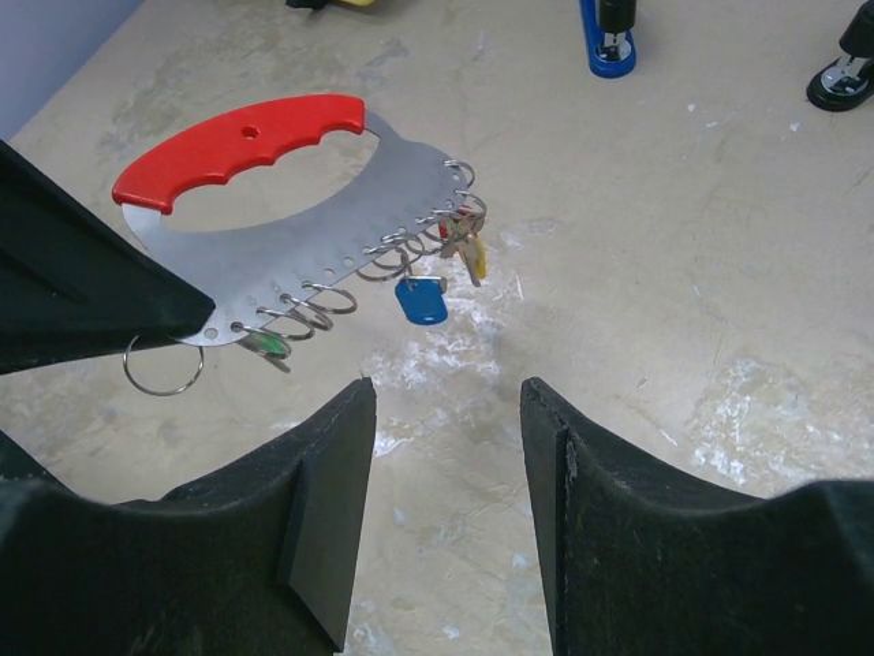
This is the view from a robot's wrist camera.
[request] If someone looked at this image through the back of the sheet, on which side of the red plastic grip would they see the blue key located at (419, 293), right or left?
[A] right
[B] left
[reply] B
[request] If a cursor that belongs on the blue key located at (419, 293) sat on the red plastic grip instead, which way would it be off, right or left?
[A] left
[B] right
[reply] A
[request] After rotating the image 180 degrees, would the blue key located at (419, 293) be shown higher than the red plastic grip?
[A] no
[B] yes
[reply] B
